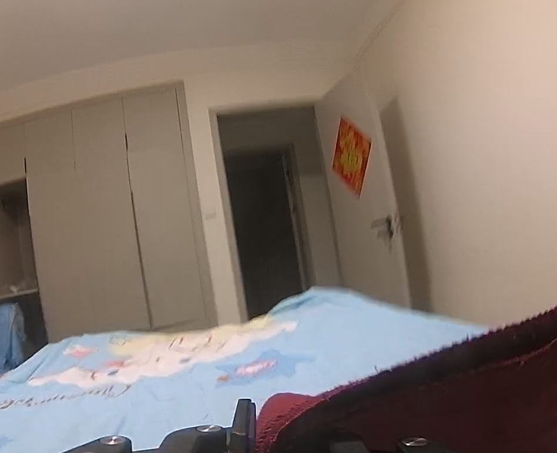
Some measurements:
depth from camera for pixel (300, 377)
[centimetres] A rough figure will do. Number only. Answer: 95
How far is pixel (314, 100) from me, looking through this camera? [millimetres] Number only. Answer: 3525
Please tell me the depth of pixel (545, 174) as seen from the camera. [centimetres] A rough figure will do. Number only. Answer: 175
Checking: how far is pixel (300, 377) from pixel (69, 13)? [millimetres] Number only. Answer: 2763
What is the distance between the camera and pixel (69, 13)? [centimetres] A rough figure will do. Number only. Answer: 246
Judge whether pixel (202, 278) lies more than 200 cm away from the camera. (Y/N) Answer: Y
